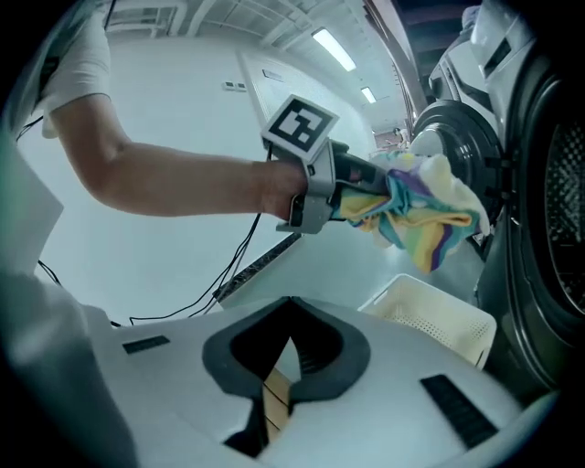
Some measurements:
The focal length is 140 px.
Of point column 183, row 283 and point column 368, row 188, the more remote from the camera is point column 183, row 283.
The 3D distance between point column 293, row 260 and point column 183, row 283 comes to 756 mm.
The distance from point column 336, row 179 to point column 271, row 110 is 1483 mm.
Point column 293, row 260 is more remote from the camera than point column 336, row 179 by 876 mm.
